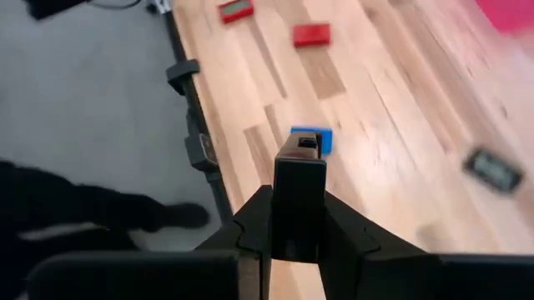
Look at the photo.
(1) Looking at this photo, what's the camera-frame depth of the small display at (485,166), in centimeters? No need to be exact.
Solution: Roughly 36 centimeters.
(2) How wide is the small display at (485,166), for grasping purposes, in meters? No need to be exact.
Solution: Roughly 0.04 meters.
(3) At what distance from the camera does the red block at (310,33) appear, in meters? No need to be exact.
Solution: Close to 0.45 meters.
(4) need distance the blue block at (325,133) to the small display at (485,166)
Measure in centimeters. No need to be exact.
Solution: Close to 22 centimeters.
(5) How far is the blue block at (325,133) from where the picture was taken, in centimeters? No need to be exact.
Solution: It's about 40 centimeters away.
